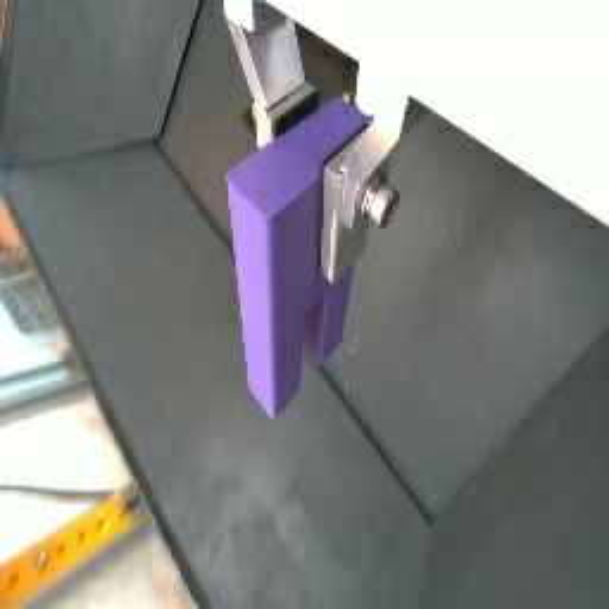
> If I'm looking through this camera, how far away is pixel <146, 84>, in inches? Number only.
20
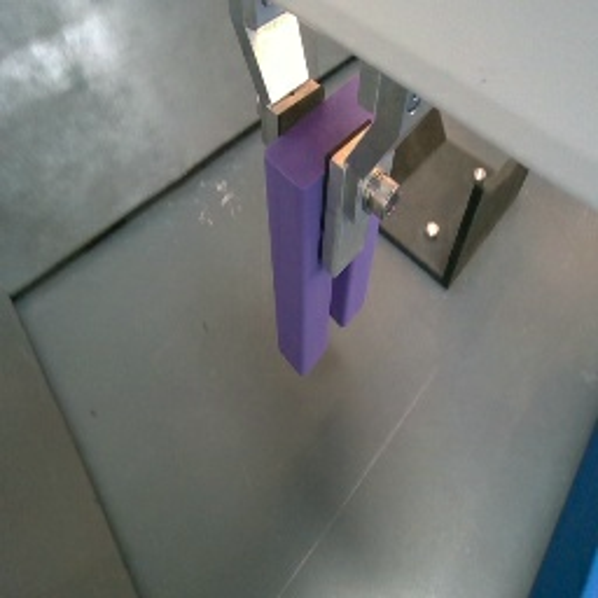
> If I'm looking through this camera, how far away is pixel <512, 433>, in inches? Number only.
9
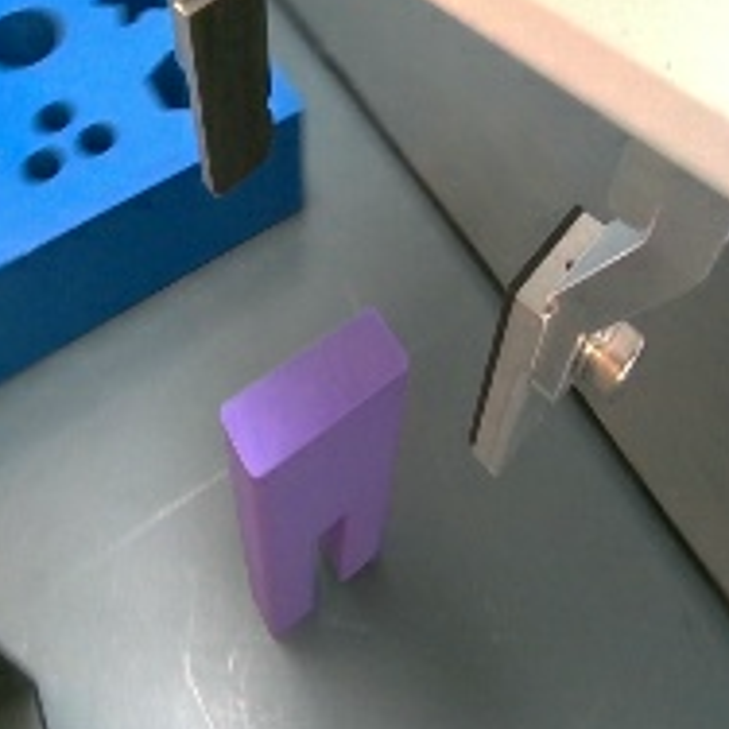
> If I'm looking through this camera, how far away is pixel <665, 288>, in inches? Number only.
4
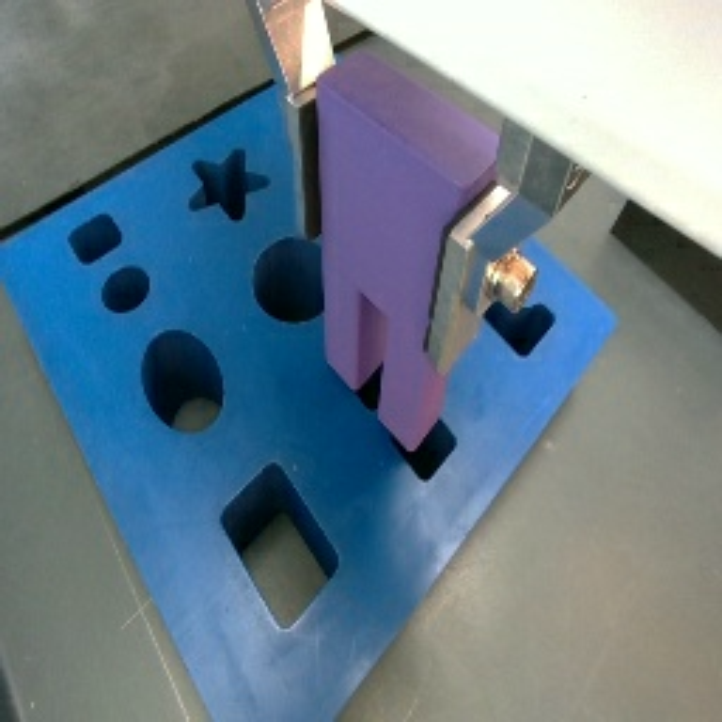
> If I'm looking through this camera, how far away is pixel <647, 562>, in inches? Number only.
9
